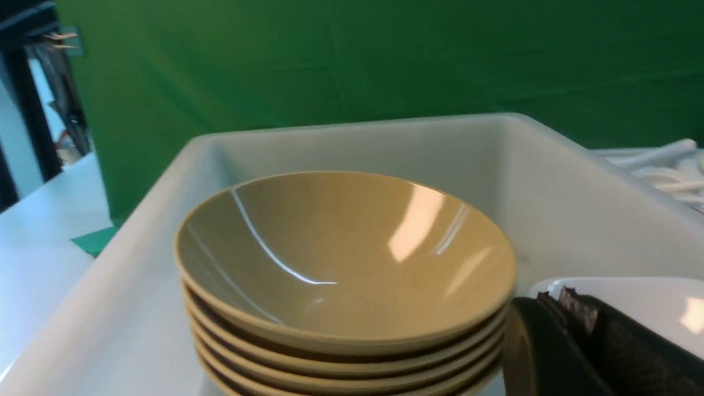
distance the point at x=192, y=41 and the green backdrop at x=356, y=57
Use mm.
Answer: Roughly 200 mm.
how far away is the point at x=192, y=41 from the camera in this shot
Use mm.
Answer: Roughly 630 mm.
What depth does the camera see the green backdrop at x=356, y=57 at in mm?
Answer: Roughly 634 mm.
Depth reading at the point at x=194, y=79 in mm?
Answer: Roughly 645 mm.
